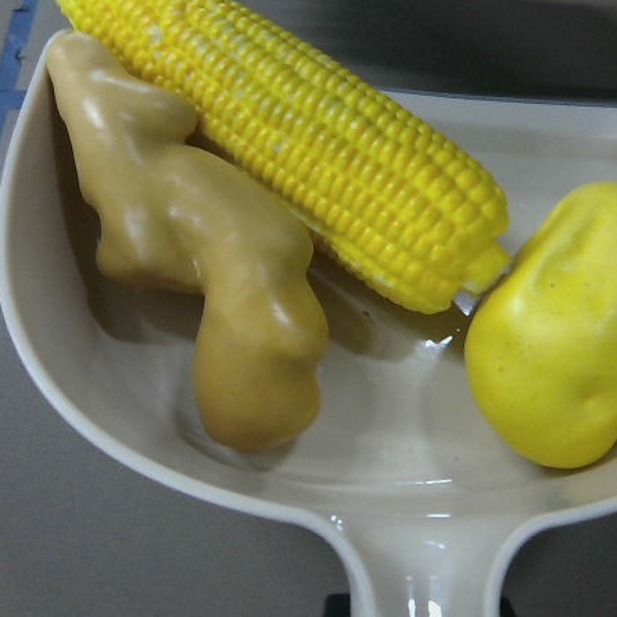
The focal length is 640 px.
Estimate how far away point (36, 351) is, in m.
0.17
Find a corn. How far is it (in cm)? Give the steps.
Position in the image: (390, 194)
Opposite edges: (230, 157), (317, 50)
Size in pixels = √((317 − 230)² + (157 − 50)²) = 138 px
Real size ≈ 4.3 cm
Distance = focal length × real size / size in pixels = 640 × 4.3 / 138 = 19.9 cm
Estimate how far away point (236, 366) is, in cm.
17.5
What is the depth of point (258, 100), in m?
0.19
